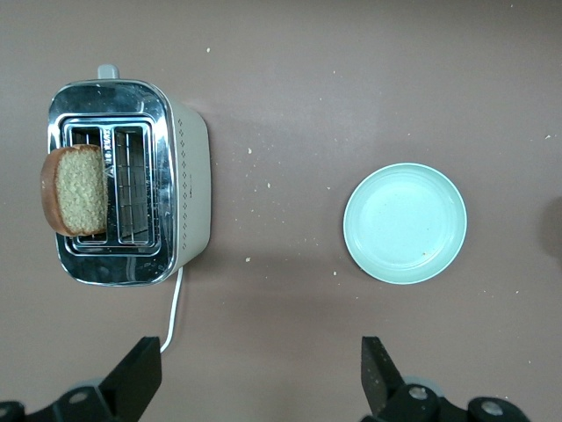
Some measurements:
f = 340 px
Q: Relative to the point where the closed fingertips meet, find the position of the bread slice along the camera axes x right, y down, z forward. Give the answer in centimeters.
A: (-22.5, -10.1, 21.3)
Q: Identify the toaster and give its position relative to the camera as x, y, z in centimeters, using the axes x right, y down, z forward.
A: (-15.1, -8.6, 39.1)
